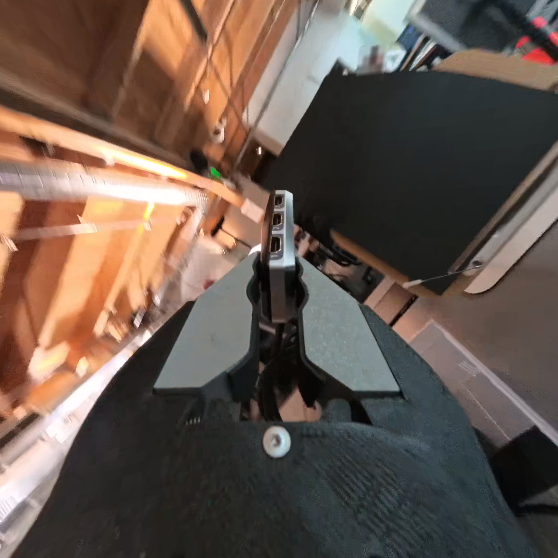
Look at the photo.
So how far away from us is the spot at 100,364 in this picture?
490.5 centimetres
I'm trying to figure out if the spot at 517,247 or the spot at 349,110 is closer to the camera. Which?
the spot at 517,247
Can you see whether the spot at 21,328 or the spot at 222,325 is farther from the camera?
the spot at 21,328
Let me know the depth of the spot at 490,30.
64.3 centimetres
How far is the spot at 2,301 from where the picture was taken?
284.4 centimetres
